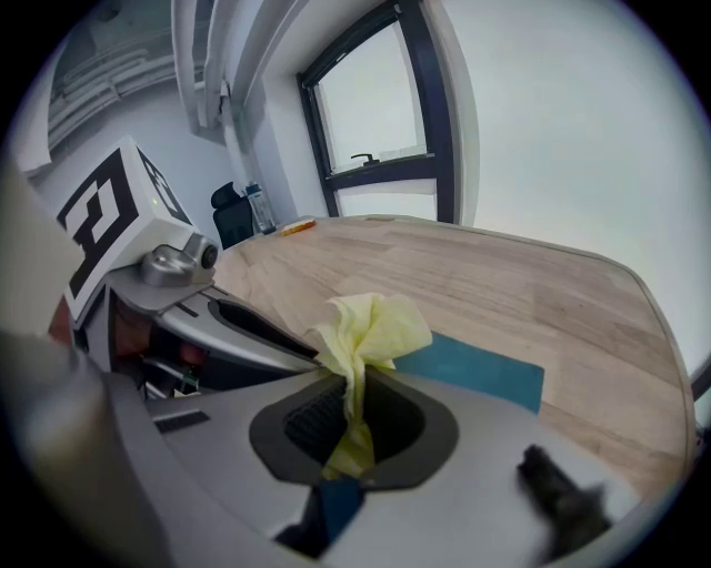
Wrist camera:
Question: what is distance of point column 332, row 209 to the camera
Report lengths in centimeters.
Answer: I'd estimate 126 cm.

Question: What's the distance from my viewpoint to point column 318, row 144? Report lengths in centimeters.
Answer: 98 cm or so.

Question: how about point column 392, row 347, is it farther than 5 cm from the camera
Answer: yes

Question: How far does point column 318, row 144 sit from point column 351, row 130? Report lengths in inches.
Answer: They're about 12 in apart.

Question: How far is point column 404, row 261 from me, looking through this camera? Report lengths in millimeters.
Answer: About 256 mm.

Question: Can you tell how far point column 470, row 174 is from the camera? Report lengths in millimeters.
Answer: Its depth is about 546 mm.

